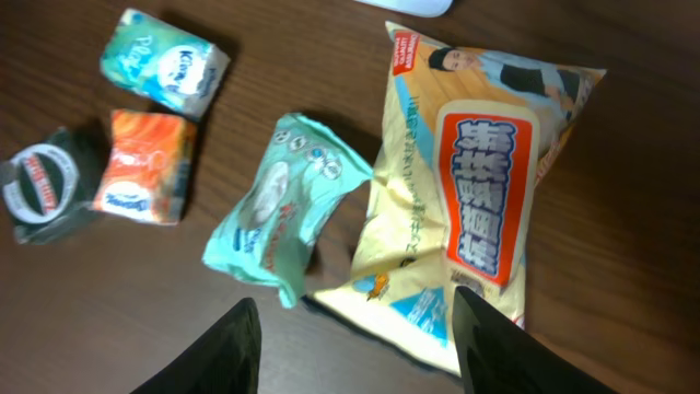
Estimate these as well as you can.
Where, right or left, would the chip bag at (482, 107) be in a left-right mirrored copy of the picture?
left
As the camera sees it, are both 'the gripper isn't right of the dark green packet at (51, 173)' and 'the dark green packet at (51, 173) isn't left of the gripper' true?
no
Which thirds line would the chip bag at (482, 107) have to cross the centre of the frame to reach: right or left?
left
